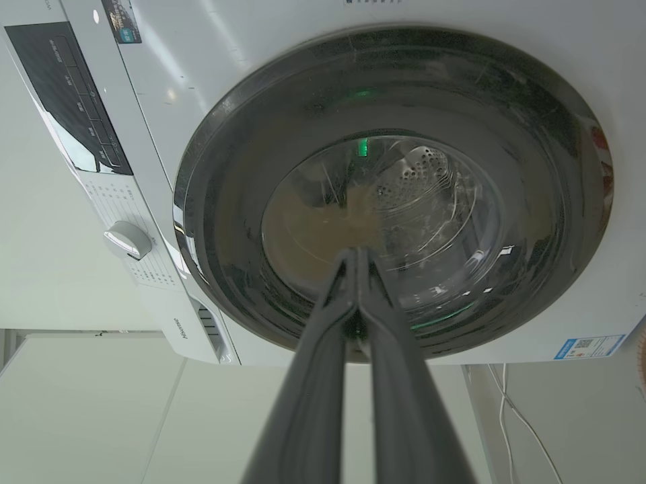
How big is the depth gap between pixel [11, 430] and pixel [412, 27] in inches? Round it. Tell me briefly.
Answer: Something like 35 inches.
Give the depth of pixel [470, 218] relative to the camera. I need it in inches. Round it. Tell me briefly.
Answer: Pixel [470, 218] sits about 16 inches away.
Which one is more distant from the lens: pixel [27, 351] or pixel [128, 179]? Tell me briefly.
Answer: The more distant is pixel [27, 351].
